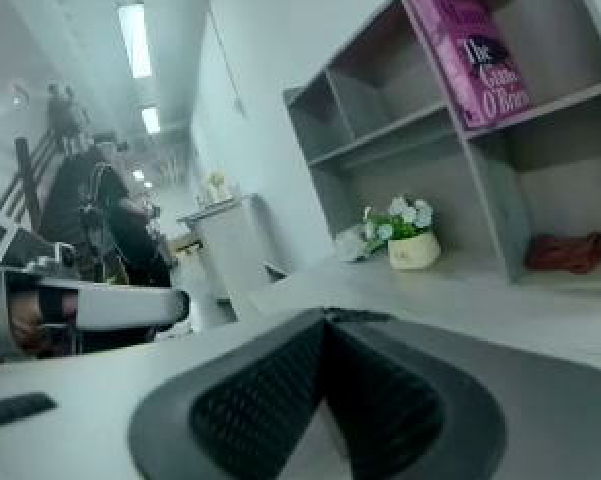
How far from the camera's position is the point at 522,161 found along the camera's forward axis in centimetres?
49.2

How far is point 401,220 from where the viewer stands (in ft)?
2.316

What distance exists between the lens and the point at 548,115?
40.7 cm

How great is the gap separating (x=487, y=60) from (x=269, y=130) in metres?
1.320

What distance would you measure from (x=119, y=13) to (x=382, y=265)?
2.275 m

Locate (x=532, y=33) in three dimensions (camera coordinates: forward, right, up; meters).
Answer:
(0.352, 0.388, 0.318)

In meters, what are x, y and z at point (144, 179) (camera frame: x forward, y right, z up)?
(3.546, -1.903, 0.656)

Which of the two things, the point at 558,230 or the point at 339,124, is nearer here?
the point at 558,230

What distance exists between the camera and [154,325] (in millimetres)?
218

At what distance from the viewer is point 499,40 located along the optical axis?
0.397m

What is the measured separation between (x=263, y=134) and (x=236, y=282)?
0.921m

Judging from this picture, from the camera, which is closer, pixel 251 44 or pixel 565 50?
pixel 565 50

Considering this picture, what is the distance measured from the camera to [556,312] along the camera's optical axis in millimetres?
368

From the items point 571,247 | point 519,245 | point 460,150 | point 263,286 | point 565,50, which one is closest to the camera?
point 565,50

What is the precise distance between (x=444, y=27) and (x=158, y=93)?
12.811 feet

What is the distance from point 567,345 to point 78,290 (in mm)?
493

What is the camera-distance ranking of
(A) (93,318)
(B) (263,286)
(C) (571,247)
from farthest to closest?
1. (B) (263,286)
2. (C) (571,247)
3. (A) (93,318)

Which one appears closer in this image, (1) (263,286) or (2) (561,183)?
(2) (561,183)

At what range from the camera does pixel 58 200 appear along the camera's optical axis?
3647mm

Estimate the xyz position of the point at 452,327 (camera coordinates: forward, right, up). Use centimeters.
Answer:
(47.1, 23.5, -14.8)

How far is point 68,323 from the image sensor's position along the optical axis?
0.203m

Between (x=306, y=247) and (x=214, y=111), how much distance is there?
5.395ft

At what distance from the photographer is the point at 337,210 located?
1055 millimetres
